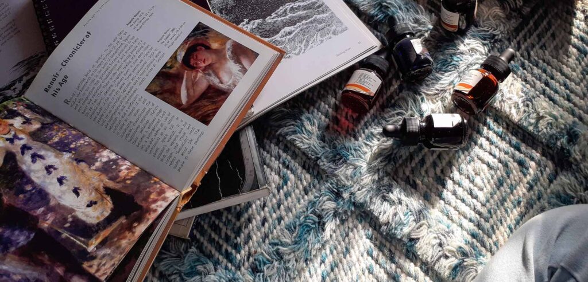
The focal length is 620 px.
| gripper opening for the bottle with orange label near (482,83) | 4.1 centimeters |
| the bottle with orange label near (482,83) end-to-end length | 9.0 centimeters |
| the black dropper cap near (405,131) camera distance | 68.5 centimeters |
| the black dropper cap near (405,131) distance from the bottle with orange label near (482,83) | 10.4 centimeters |
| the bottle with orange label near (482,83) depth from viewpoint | 69.5 centimeters |
